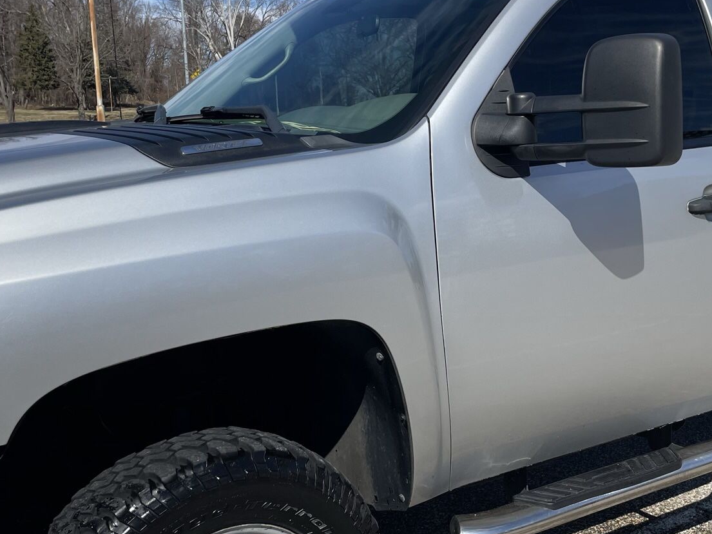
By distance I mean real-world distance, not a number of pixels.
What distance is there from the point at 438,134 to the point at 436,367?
23.5 inches

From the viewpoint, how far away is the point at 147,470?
7.52ft

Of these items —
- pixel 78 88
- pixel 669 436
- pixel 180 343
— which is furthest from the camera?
pixel 78 88

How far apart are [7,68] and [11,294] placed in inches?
2183

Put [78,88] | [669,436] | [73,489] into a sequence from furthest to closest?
[78,88] > [669,436] > [73,489]

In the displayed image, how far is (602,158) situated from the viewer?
8.12 ft

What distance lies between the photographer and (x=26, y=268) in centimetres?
212

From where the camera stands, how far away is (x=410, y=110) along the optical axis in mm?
2721

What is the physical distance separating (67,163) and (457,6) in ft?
4.16

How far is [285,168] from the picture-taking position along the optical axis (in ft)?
8.04

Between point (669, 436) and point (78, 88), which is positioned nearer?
point (669, 436)

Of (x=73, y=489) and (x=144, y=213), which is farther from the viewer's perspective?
(x=73, y=489)

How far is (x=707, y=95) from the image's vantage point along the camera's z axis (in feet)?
11.0

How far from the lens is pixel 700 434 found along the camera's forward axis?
470 cm

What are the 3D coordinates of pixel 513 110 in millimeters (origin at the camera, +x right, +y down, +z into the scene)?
(409, -408, 2640)

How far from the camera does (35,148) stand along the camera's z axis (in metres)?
2.67

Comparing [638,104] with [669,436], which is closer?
[638,104]

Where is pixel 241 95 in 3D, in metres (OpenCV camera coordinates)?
(-0.37, -0.56, 3.42)

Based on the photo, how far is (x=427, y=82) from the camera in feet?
9.20

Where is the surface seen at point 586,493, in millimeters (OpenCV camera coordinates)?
(670, 662, 2942)

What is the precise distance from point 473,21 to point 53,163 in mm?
1229

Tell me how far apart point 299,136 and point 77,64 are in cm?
5525

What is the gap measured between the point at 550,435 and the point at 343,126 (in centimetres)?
107
